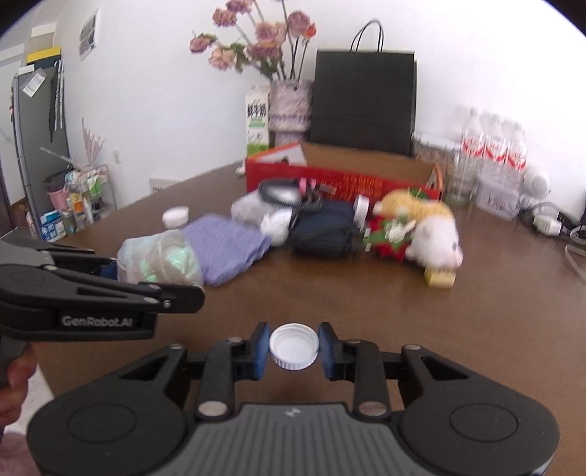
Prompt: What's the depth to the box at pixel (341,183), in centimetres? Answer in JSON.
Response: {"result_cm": 39.9}

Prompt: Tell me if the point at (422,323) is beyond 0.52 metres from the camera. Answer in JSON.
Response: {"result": false}

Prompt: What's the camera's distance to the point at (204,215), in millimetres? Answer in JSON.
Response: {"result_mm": 424}

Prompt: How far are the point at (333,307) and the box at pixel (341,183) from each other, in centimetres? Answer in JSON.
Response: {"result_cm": 22.5}

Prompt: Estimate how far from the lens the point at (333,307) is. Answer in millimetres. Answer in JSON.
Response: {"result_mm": 248}

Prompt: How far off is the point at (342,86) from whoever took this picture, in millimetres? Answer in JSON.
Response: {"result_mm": 553}

